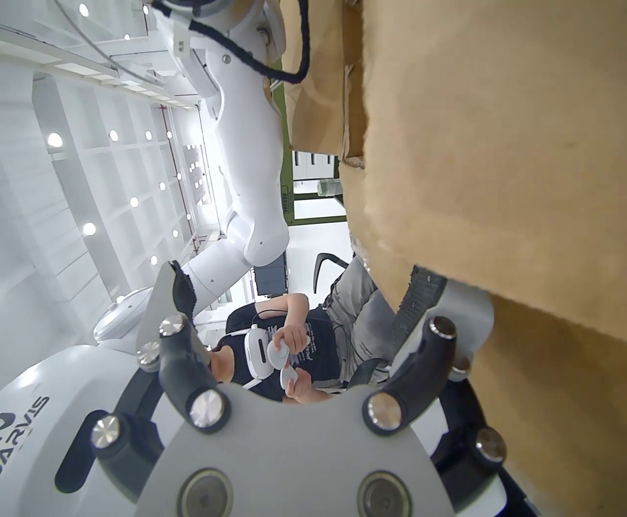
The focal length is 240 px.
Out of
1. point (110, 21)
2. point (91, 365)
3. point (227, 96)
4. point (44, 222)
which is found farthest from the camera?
point (110, 21)

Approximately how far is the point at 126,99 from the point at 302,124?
7.270m

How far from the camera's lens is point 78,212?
416.1 centimetres

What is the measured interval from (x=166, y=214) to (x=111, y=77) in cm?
329.8

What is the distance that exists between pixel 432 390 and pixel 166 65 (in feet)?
22.504

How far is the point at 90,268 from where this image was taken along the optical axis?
14.409ft

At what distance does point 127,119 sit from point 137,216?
2.293 m

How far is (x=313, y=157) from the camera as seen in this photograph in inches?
71.52

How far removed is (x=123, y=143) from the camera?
517.3 centimetres

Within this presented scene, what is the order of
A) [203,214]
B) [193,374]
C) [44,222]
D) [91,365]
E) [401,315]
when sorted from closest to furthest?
1. [193,374]
2. [401,315]
3. [91,365]
4. [44,222]
5. [203,214]

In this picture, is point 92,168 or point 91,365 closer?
point 91,365

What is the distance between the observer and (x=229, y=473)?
0.154 ft

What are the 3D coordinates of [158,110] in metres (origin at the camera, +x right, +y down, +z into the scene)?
(-4.074, -3.889, 6.383)

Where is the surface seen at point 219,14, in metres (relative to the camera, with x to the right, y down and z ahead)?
(-0.050, -0.141, 0.131)

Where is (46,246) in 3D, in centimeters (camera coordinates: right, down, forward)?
(-424.6, -3.4, 361.3)

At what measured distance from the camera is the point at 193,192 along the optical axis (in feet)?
23.391

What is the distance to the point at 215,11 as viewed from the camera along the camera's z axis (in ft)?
0.420

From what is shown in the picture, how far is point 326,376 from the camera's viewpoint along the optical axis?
80.4cm

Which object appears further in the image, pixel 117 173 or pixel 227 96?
pixel 117 173

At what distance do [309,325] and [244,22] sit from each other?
32.49 inches

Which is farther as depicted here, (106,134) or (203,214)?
(203,214)

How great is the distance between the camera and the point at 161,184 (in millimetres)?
6343

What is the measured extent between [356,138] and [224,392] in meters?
0.266
